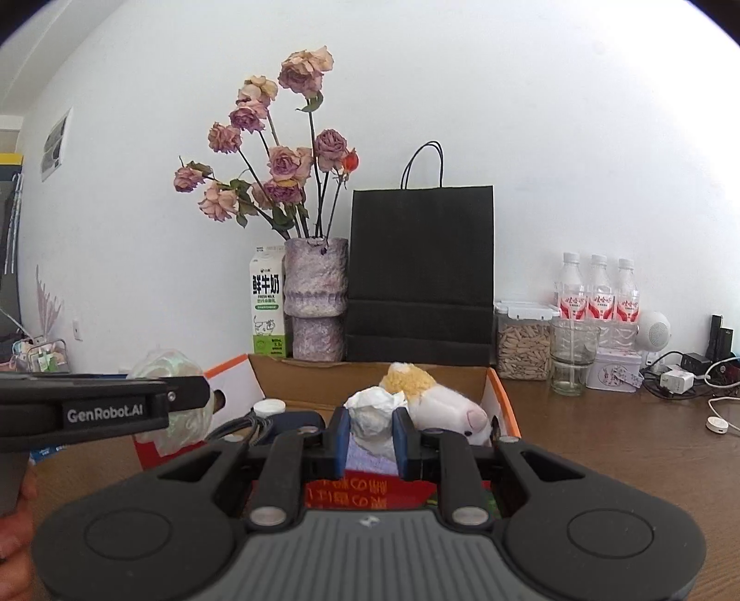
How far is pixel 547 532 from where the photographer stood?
0.047 metres

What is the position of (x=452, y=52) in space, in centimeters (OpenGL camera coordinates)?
(17.9, 61.9, -55.1)

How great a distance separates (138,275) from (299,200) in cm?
74.1

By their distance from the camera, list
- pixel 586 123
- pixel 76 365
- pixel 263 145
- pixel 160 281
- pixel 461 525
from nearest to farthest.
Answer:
1. pixel 461 525
2. pixel 586 123
3. pixel 263 145
4. pixel 160 281
5. pixel 76 365

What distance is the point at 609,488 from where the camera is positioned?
5.5 centimetres

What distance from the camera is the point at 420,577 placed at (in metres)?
0.041

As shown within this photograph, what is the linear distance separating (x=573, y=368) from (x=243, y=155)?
2.797ft

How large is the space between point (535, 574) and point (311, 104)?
1.837ft

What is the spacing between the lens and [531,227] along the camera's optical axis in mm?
596

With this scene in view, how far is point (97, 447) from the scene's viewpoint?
30.4 cm

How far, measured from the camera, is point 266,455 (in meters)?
0.086

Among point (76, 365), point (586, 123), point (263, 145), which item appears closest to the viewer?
point (586, 123)

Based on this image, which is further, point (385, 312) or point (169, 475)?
point (385, 312)

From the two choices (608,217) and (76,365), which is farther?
(76,365)

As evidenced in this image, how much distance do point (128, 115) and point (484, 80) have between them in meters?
1.210

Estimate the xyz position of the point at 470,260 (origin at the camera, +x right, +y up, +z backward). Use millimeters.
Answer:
(162, 120, -536)

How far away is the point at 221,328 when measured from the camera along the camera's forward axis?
85.6 centimetres

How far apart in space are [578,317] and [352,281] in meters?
0.418

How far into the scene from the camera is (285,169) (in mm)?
500

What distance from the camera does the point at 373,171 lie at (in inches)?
26.09

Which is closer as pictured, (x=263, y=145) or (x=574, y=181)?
(x=574, y=181)

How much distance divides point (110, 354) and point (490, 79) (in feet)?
4.928

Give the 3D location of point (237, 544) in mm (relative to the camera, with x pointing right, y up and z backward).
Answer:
(-22, -35, -47)
